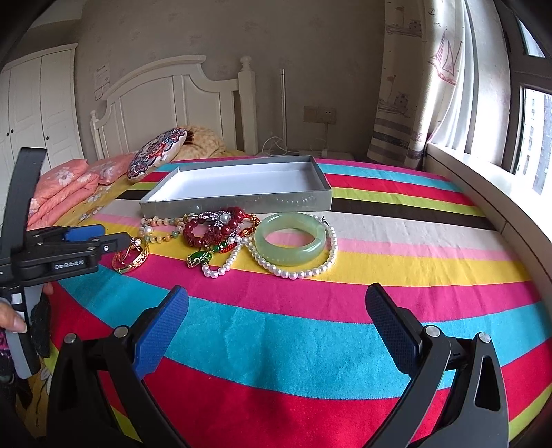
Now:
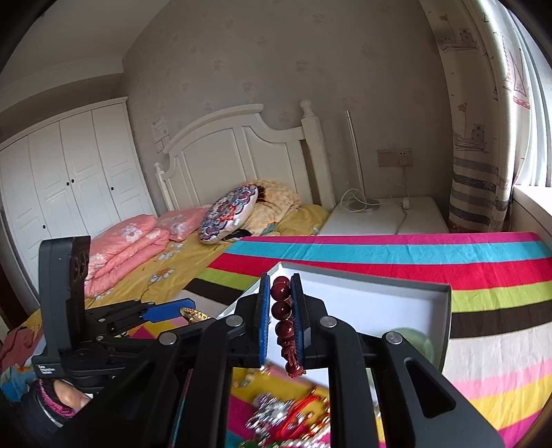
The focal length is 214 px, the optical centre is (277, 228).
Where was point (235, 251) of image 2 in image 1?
[163, 170]
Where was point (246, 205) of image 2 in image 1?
[174, 144]
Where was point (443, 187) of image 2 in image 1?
[363, 144]
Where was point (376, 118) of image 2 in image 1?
[308, 79]
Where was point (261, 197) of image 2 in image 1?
[189, 140]
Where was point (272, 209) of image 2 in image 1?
[198, 150]
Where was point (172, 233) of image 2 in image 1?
[101, 177]
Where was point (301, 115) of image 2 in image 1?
[239, 69]
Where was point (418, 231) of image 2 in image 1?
hidden
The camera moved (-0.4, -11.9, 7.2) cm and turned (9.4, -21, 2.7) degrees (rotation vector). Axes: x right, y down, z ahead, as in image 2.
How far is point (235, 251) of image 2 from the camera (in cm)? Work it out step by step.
In image 1: (163, 170)
Lens distortion: too large to triangulate
Estimated depth: about 55.2 cm
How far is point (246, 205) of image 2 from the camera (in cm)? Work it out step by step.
In image 1: (174, 144)
Lens distortion: too large to triangulate
Estimated depth: about 94.5 cm
